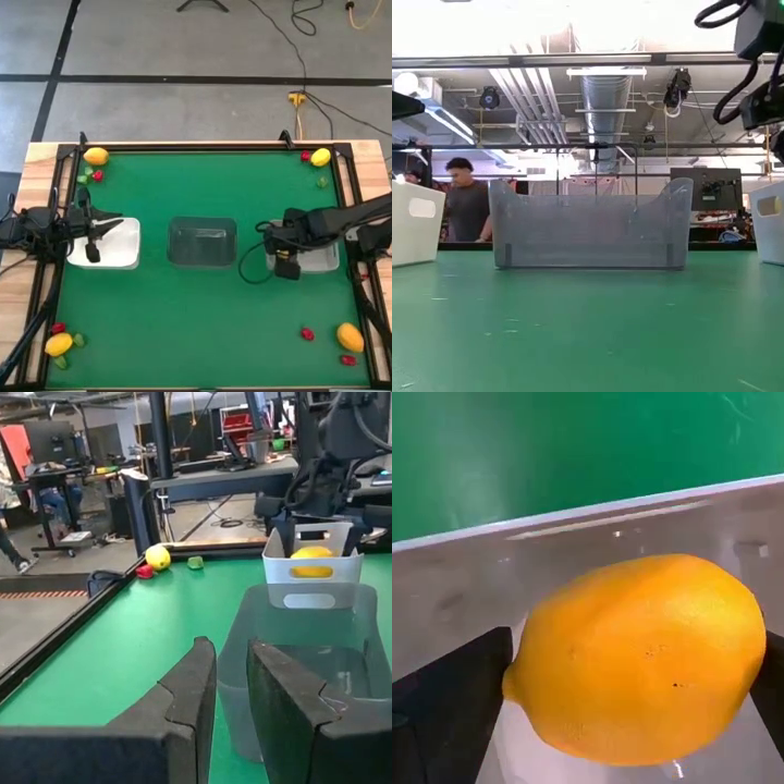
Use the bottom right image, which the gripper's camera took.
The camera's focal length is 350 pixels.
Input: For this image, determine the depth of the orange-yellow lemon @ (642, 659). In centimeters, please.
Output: 8.1 centimeters
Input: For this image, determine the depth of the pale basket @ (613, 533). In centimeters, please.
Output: 15.0 centimeters
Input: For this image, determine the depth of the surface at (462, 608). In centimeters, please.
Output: 14.7 centimeters
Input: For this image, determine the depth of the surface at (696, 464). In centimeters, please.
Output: 15.1 centimeters
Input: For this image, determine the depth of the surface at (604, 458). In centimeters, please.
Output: 14.8 centimeters
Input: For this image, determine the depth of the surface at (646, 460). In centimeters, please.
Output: 14.9 centimeters
